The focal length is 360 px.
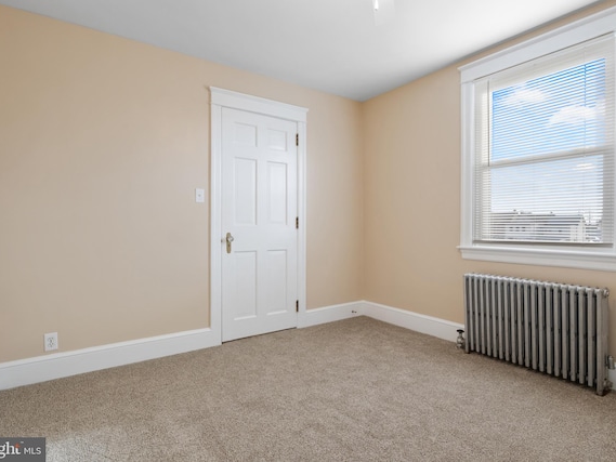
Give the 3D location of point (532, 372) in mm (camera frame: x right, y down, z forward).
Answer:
(1672, 1057, 2645)

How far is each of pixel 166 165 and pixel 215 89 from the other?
858mm

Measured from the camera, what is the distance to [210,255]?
11.1 feet

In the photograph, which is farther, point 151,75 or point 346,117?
point 346,117

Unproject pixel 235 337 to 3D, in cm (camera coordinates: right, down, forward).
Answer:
(-70, 103, 351)

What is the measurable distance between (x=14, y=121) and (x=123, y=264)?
1.24 meters

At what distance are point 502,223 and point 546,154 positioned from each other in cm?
64

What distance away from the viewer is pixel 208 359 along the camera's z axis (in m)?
3.02

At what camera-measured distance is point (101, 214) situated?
2863 millimetres

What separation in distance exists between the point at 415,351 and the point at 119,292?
254cm

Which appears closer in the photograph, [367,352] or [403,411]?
[403,411]

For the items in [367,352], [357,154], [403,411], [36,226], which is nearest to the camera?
[403,411]

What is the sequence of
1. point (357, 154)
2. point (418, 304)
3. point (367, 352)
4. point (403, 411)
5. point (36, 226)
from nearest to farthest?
point (403, 411) < point (36, 226) < point (367, 352) < point (418, 304) < point (357, 154)

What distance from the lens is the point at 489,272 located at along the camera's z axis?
3114mm

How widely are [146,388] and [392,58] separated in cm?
333

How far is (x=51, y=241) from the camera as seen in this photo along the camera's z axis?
106 inches

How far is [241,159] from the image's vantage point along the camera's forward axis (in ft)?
11.7

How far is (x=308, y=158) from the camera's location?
403cm

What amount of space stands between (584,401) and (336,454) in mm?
1652

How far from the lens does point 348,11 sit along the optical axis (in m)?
2.54

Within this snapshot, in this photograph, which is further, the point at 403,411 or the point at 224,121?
the point at 224,121

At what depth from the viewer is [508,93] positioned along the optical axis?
299 centimetres

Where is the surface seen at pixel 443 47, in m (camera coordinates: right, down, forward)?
(1.15, -1.56, 3.02)
